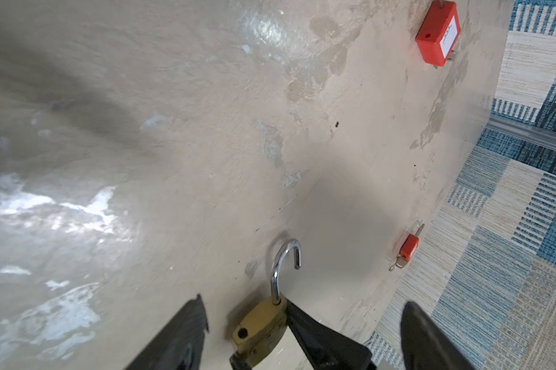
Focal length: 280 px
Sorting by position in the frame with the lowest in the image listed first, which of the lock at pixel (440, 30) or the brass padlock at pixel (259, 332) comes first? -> the brass padlock
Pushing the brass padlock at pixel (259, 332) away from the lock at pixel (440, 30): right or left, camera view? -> left
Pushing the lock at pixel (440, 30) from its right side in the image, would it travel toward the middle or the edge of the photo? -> the middle
